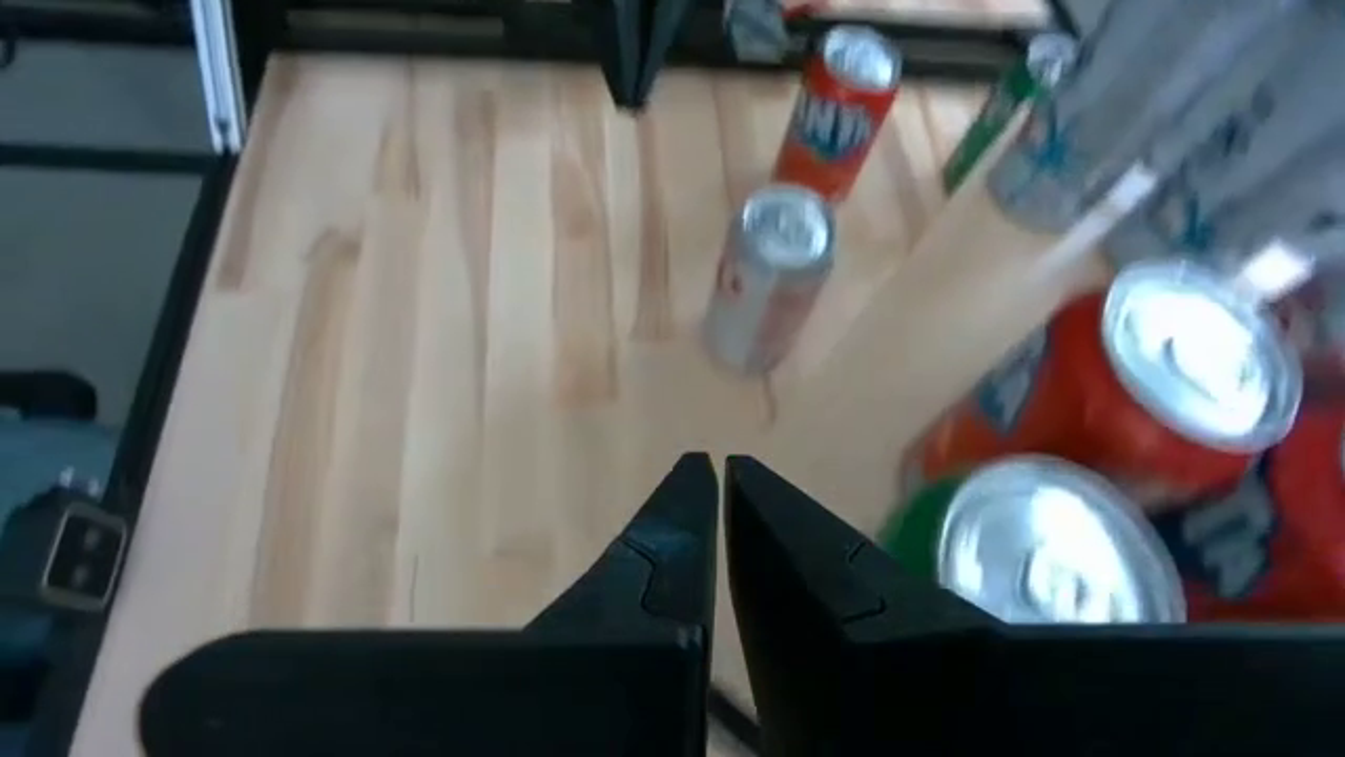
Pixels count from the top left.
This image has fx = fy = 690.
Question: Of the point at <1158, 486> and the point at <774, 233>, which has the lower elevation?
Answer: the point at <774, 233>

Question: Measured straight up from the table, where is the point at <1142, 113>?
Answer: about 0.23m

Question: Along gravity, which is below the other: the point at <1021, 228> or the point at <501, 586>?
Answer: the point at <501, 586>

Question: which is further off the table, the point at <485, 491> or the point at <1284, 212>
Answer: the point at <1284, 212>

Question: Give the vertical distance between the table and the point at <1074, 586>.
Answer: about 0.27m

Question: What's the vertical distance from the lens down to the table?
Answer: about 0.40m

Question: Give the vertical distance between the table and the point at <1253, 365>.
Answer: about 0.27m

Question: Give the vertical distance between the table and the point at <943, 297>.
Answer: about 0.14m

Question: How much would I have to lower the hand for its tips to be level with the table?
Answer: about 0.30m

